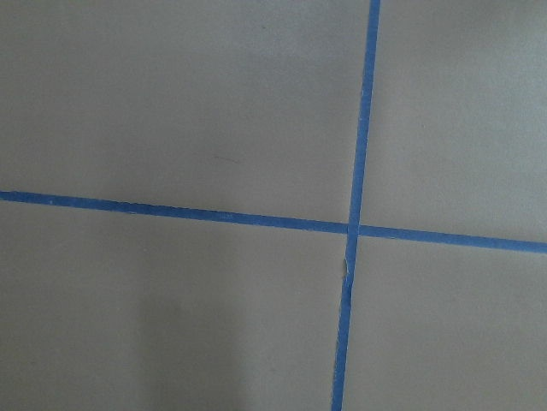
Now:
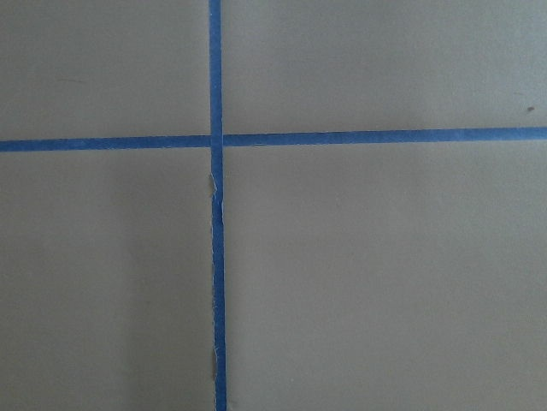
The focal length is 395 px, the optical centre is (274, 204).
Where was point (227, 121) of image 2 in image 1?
[365, 213]
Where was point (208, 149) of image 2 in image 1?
[345, 236]
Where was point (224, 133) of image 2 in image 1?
[360, 223]
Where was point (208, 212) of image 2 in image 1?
[339, 293]
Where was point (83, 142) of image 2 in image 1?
[231, 216]
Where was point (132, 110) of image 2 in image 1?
[280, 192]
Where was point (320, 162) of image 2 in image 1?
[443, 259]
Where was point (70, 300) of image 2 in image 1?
[198, 362]
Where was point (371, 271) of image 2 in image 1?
[477, 360]
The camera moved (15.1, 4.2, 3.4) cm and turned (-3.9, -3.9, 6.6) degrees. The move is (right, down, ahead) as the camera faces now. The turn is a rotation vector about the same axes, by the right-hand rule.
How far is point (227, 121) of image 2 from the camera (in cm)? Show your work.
Same point in image 1: (365, 213)
Lens distortion: small
Without the rotation = (365, 213) rotated by (3.9, 3.9, -6.6) degrees = (393, 174)
Shift in x = 393 - 227 = 166 px
Pixels from centre = 393 - 274 = 119 px
Depth = (focal length * move right - pixels from centre * move ahead) / shift = (395 * 15.1 - 119 * 3.4) / 166 = (5964.5 - 404.6) / 166 = 5559.9 / 166 = 33.5 cm
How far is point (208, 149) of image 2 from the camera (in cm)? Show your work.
Same point in image 1: (345, 236)
Lens distortion: small
Without the rotation = (345, 236) rotated by (3.9, 3.9, -6.6) degrees = (375, 199)
Shift in x = 375 - 208 = 167 px
Pixels from centre = 375 - 274 = 101 px
Depth = (focal length * move right - pixels from centre * move ahead) / shift = (395 * 15.1 - 101 * 3.4) / 167 = (5964.5 - 343.4) / 167 = 5621.1 / 167 = 33.7 cm
